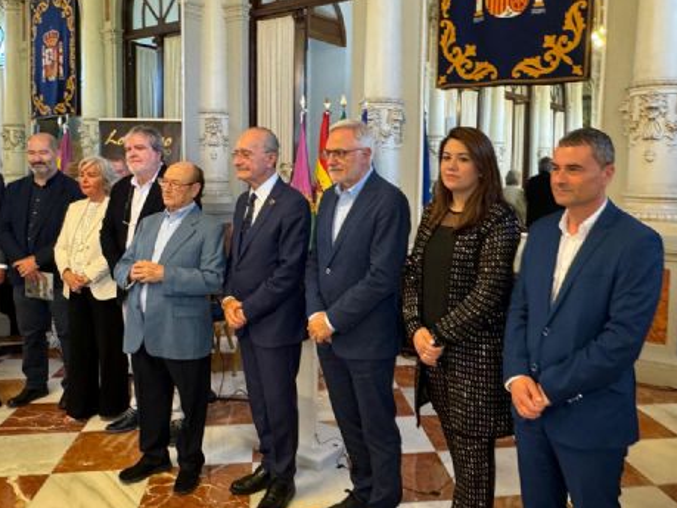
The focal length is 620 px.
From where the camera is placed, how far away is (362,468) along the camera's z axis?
2368 millimetres

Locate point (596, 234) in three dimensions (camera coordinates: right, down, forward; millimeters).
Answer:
(671, -50, 1583)

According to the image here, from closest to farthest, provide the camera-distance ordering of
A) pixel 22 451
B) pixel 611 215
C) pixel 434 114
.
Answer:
1. pixel 611 215
2. pixel 22 451
3. pixel 434 114

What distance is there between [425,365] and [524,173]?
10.9 ft

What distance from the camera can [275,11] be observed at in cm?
627

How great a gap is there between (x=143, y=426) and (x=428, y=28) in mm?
3803

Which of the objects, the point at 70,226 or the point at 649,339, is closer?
the point at 70,226

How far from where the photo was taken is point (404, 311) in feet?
6.64

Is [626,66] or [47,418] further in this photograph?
[626,66]

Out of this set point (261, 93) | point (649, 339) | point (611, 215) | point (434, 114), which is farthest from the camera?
point (261, 93)

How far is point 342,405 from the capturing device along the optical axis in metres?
2.30

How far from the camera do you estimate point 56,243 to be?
132 inches

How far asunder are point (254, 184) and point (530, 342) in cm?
123

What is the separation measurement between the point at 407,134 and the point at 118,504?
3659 mm

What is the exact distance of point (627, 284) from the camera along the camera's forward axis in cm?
152

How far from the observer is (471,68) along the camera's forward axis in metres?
4.64

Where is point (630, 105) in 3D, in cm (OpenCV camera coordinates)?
(194, -99, 398)

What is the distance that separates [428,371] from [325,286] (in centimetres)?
47

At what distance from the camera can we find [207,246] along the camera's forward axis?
2.51 metres

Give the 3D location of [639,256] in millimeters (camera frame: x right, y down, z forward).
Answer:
(746, 7, 1509)

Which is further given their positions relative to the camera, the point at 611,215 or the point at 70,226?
the point at 70,226

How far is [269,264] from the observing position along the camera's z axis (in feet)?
7.80

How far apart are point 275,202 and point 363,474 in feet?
3.53
